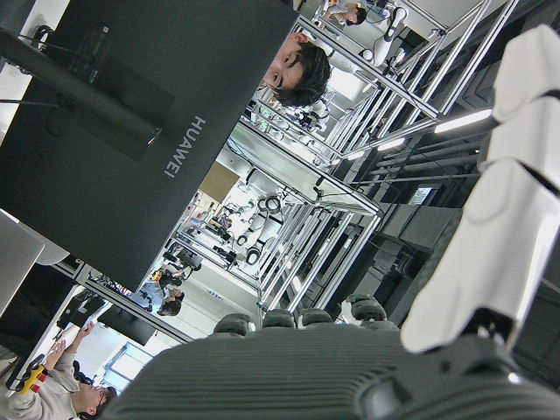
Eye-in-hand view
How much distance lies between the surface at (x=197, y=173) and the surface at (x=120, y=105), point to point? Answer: Roughly 153mm.
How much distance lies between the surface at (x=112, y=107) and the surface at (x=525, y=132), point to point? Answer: Roughly 571mm.
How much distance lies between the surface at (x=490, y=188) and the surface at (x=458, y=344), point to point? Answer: Roughly 41mm.
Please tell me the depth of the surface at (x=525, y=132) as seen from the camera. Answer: Looks like 100mm.
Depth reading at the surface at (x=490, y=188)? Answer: Looks like 102mm.
